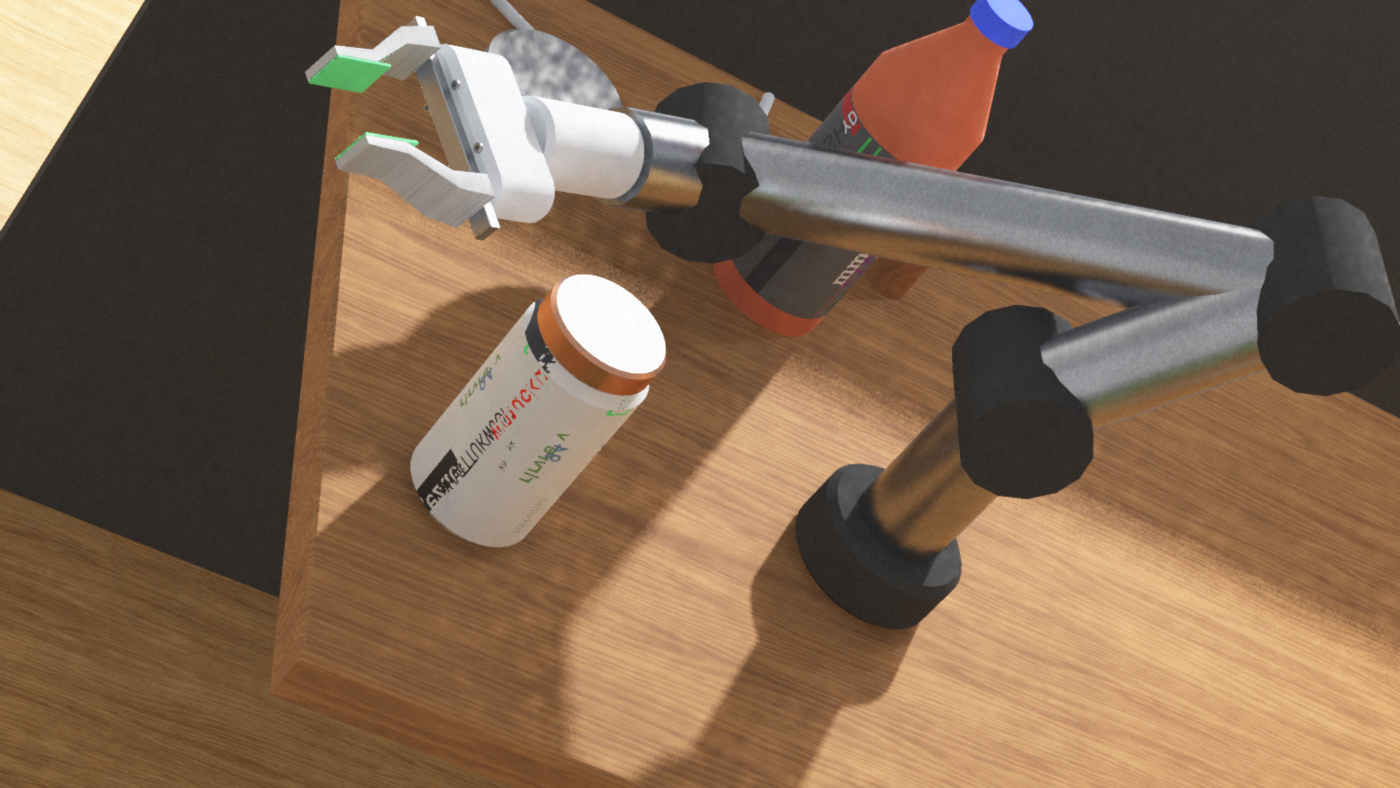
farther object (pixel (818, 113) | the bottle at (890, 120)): pixel (818, 113)
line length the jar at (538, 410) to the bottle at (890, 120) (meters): 0.32
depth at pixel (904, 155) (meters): 1.43
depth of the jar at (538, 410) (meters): 1.19
